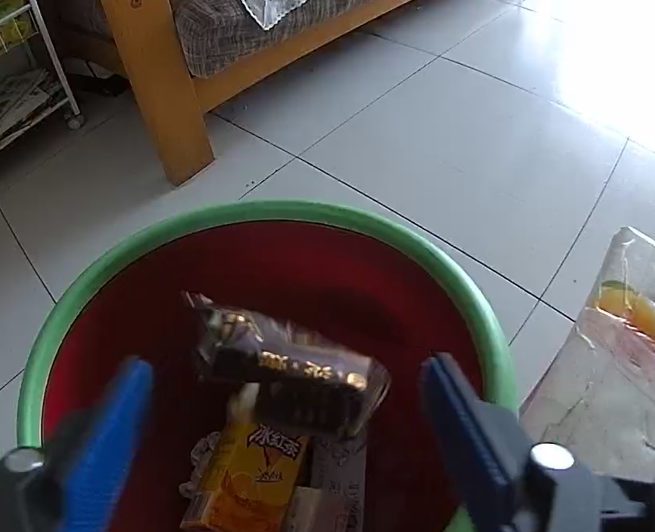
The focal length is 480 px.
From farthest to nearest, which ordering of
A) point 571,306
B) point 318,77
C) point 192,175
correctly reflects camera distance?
point 318,77 > point 192,175 > point 571,306

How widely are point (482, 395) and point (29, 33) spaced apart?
1328mm

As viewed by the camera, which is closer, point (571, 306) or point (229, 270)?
point (229, 270)

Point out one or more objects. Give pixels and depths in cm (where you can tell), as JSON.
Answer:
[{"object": "blurred brown snack wrapper", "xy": [293, 382]}, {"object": "fruit-print cloth", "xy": [644, 374], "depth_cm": 22.5}, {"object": "yellow drink carton", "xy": [250, 484], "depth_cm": 30.6}]

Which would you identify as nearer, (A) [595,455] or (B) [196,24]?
(A) [595,455]

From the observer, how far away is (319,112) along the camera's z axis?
3.747 ft

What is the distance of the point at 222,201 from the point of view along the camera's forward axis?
0.974 metres

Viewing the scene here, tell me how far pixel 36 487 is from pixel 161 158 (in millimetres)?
983

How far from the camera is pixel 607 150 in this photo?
99.9 centimetres

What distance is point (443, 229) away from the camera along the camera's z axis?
0.883m

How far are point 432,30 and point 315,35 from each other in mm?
541

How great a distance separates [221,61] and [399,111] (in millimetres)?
454

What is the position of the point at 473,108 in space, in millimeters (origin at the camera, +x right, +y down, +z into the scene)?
(369, -385, 1114)

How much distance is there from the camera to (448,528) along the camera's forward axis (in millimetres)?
152

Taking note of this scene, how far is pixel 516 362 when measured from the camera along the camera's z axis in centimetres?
70.6

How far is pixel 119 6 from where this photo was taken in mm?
686

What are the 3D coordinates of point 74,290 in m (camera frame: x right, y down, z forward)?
(-0.145, 0.016, 0.249)

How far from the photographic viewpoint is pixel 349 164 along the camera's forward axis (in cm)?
101.3
